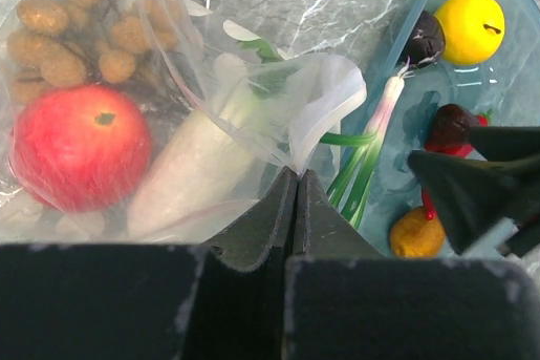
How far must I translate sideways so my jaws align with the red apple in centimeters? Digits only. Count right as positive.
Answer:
-13.4
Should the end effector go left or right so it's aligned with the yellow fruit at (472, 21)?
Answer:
right
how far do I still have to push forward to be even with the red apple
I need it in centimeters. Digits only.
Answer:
5.8
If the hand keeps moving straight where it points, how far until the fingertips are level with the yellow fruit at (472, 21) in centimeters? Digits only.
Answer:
28.0
